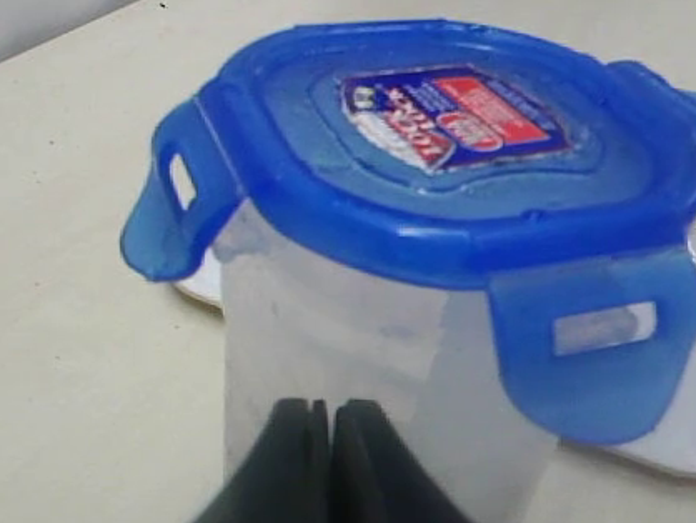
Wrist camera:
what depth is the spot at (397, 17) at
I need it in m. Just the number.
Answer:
0.686
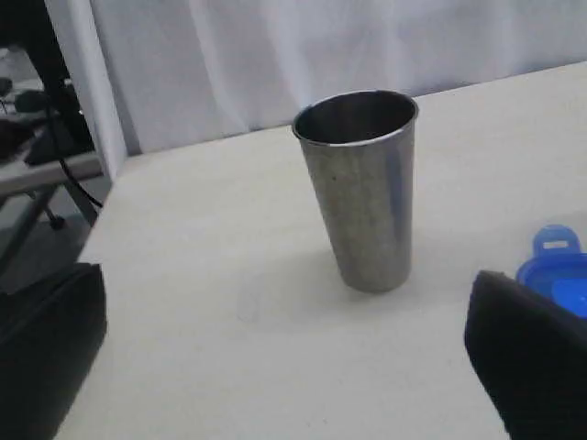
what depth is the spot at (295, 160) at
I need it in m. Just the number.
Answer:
0.581
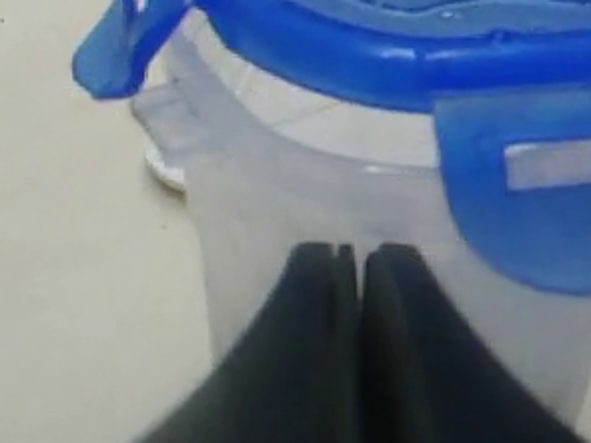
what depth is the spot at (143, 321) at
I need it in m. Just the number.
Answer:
0.324
